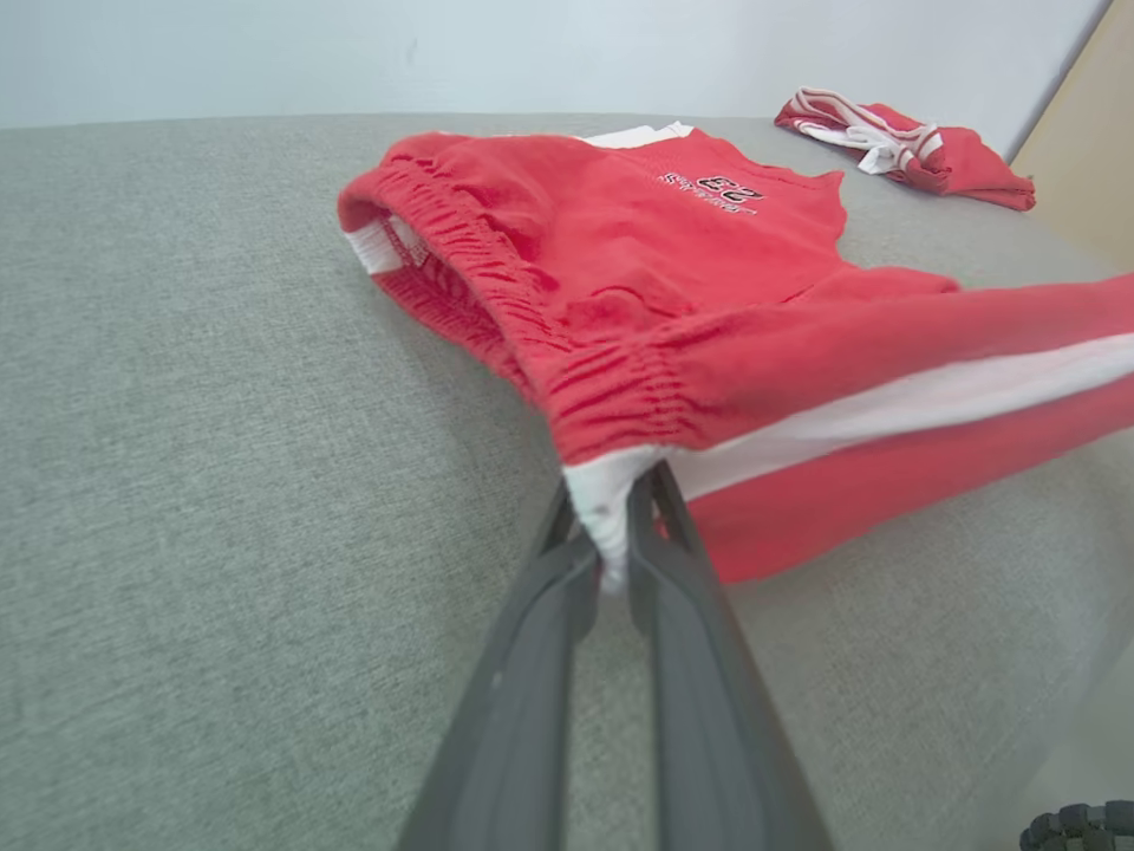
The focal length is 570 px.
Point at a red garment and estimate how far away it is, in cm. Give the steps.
Pixel: (933, 157)
Edge pixels: (899, 180), (916, 120)
Span in pixels = √((916 − 899)² + (180 − 120)²) = 62 px
True span ≈ 4.8 cm
Distance = focal length × true span ÷ span in pixels = 570 × 4.8 ÷ 62 = 44.1 cm
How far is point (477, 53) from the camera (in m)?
0.533
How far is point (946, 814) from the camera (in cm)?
15.9
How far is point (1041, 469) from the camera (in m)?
0.268
